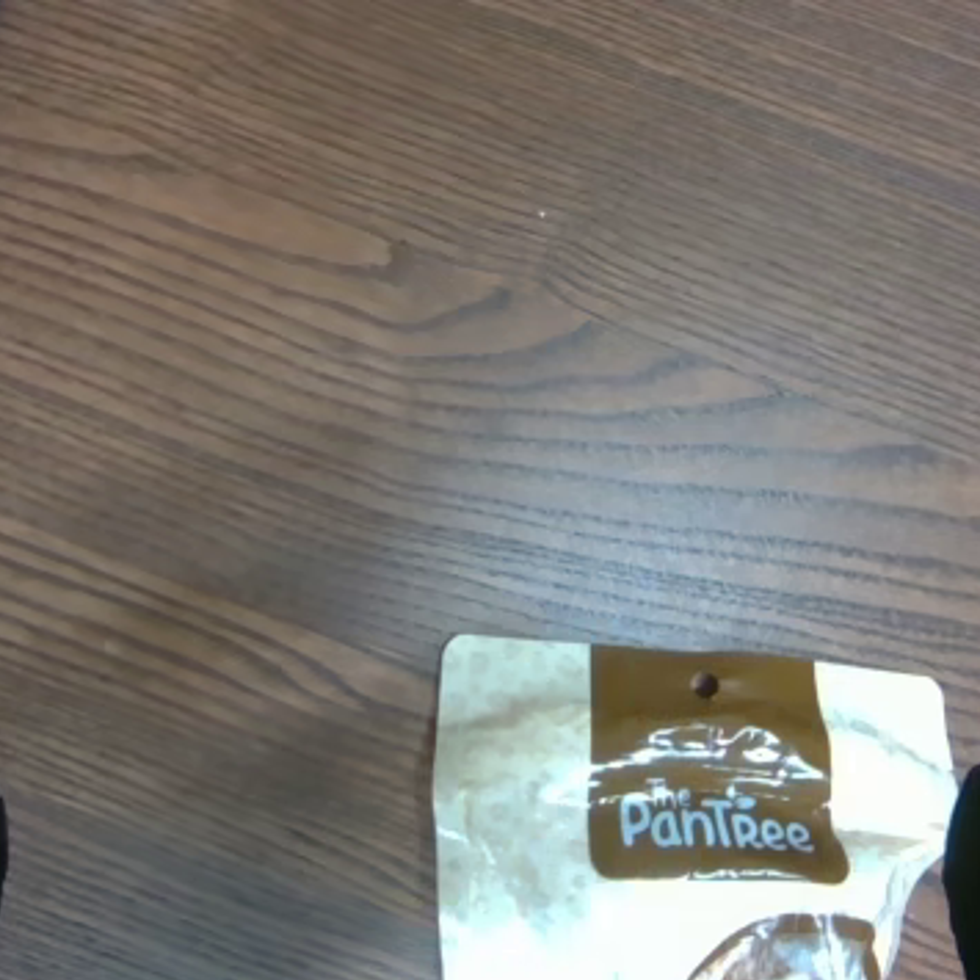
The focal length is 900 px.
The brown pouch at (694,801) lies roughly 171 mm from the fingertips.
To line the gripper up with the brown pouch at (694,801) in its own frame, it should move 65 mm right and 111 mm down.
